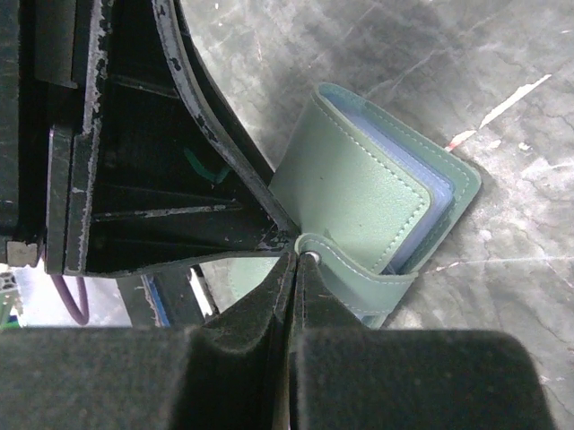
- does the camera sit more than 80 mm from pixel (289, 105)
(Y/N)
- Y
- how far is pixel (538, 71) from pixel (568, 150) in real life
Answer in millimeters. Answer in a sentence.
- The distance of pixel (568, 150) from pixel (538, 71) is about 26 mm.
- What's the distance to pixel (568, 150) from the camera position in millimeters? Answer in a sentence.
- Measured from the camera, pixel (568, 150) is 113 mm away.
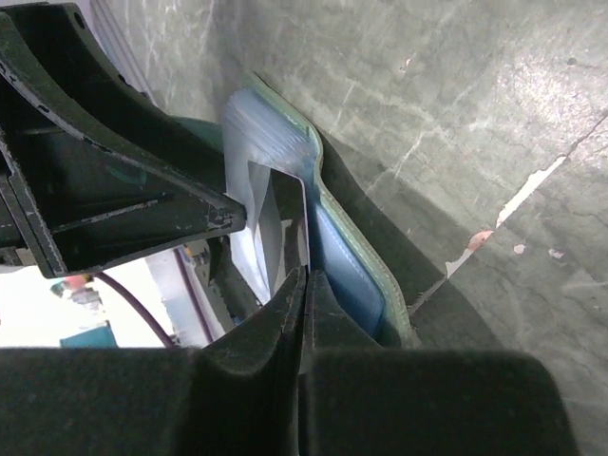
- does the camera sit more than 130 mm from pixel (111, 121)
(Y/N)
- Y
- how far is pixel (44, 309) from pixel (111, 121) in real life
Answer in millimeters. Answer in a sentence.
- The distance of pixel (111, 121) from pixel (44, 309) is about 2900 mm.
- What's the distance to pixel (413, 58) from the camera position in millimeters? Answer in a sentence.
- Measured from the camera, pixel (413, 58) is 111 mm away.
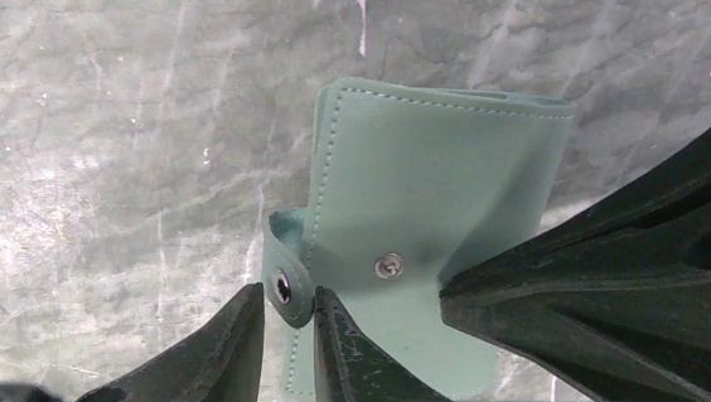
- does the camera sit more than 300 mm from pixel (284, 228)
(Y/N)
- N
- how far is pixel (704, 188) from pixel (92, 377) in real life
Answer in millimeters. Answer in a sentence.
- The distance of pixel (92, 377) from pixel (704, 188) is about 195 mm.
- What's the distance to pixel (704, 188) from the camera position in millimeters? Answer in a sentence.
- Measured from the camera, pixel (704, 188) is 110 mm away.
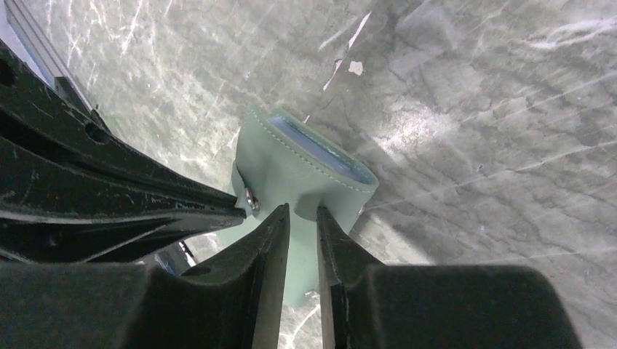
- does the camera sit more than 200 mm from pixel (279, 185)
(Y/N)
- N
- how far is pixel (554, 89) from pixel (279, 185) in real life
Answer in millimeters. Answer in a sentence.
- The distance of pixel (279, 185) from pixel (554, 89) is about 115 mm.
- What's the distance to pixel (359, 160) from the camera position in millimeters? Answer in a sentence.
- Measured from the camera, pixel (359, 160) is 156 mm away.
